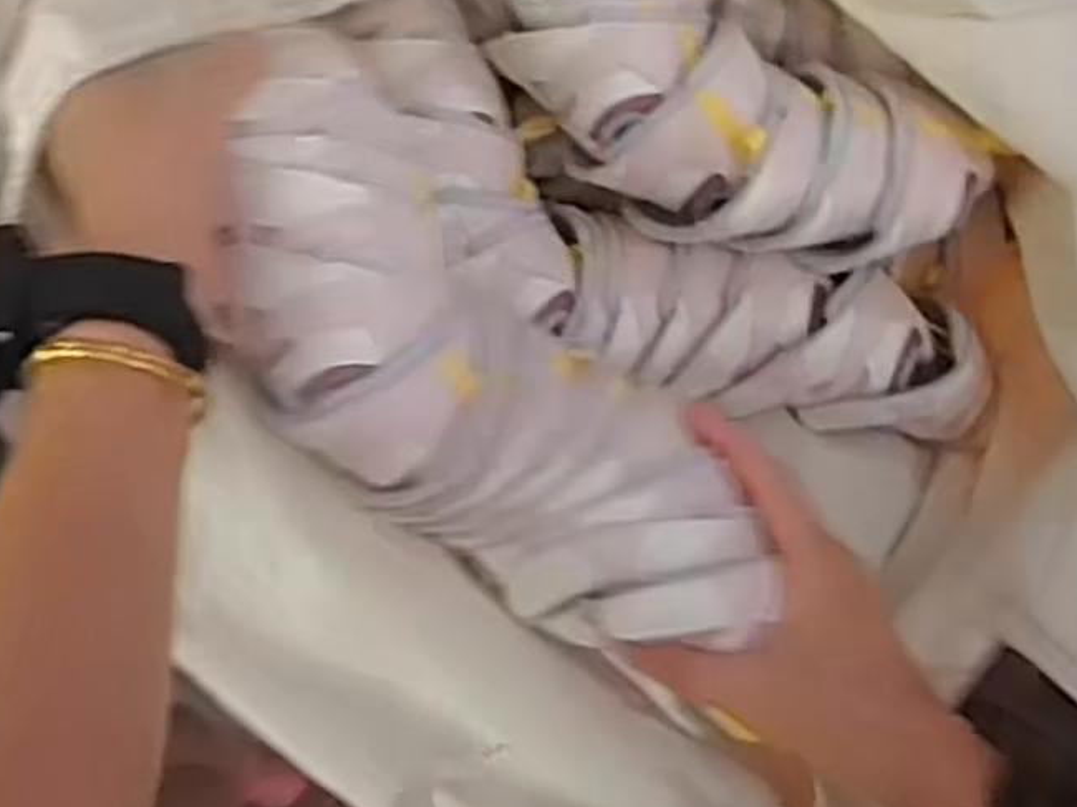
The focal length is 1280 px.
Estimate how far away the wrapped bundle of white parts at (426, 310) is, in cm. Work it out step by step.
Endpoints: (298, 26), (698, 646)
Real size ≈ 29.3 cm
Apparent size = √((698 - 298)² + (646 - 26)²) = 738 px
Depth = focal length × real size / apparent size = 1280 × 29.3 / 738 = 50.8 cm
